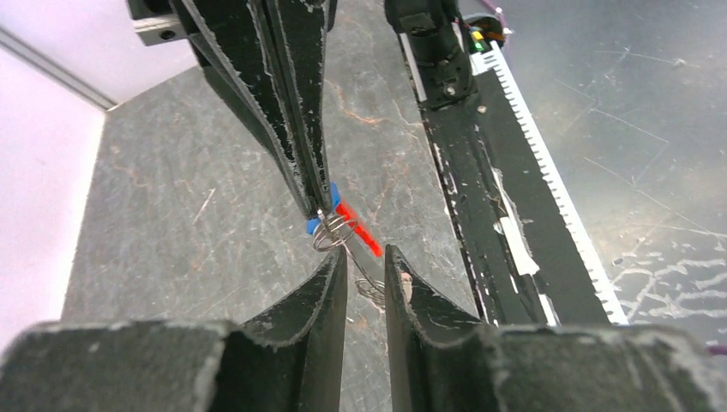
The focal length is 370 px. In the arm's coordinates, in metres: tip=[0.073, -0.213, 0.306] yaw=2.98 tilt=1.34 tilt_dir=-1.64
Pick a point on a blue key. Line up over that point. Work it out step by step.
Blue key: at (314, 227)
Spot straight below the gripper: (471, 331)
Offset right in the picture ≈ -0.020 m
Offset up in the picture ≈ 0.013 m
Picture right, in the arm's axes = (cos(yaw), sin(yaw)) = (cos(2.98), sin(2.98)) = (-0.987, 0.161)
Picture up, in the arm's axes = (-sin(yaw), cos(yaw)) = (-0.161, -0.987)
Move = offset right × picture right + offset up × picture up = -0.020 × (-0.987, 0.161) + 0.013 × (-0.161, -0.987) = (0.018, -0.016) m
Goal = tip + move = (0.073, -0.213) + (0.018, -0.016) = (0.091, -0.229) m
Distance to move = √(0.018² + (-0.016)²) = 0.024 m
Lined up before moving (within 0.02 m)? 0.024 ≥ 0.02, so no
